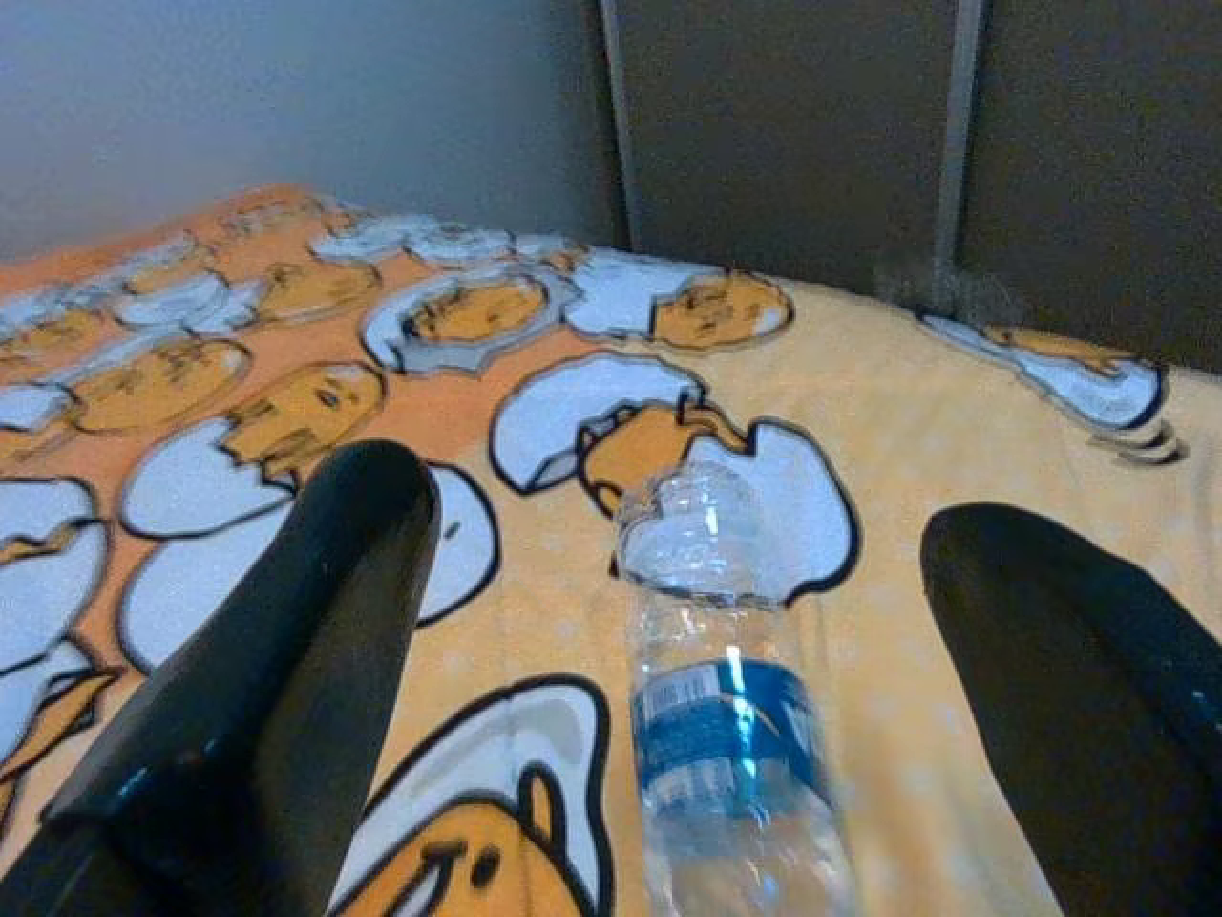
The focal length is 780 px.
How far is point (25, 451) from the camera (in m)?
0.54
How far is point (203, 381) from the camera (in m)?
0.59
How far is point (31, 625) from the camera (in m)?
0.38
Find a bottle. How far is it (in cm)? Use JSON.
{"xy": [736, 803], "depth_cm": 22.3}
